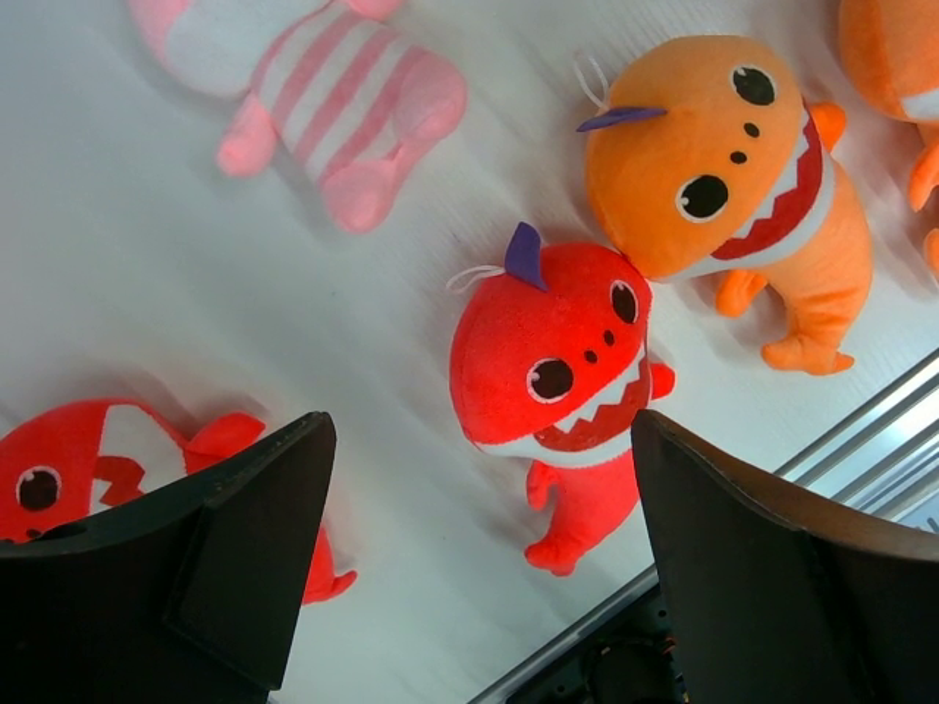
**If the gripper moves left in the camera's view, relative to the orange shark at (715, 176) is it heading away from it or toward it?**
away from it

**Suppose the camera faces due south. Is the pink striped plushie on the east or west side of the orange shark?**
east

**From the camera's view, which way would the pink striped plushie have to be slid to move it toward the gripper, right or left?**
right

